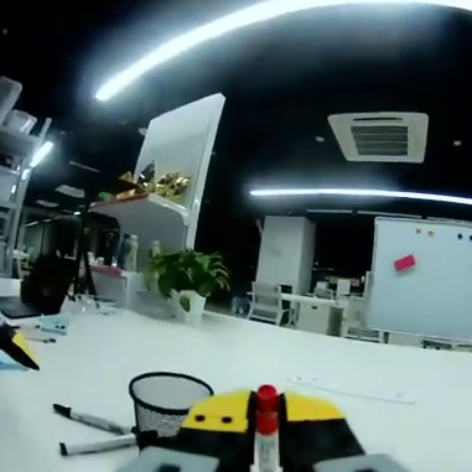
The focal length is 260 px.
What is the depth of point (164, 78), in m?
2.021
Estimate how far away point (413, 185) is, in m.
3.503
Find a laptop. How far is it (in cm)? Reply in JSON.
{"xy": [51, 286], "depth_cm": 70.0}
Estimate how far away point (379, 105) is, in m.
2.016
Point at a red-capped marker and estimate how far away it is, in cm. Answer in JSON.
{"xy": [265, 395], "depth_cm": 10.1}
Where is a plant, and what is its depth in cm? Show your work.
Pixel: (186, 270)
Edges: (187, 249), (187, 290)
Apparent size = 290 − 249 = 41 px
True size ≈ 16.5 cm
Distance = focal length × true size ÷ apparent size = 260 × 16.5 ÷ 41 = 104.6 cm
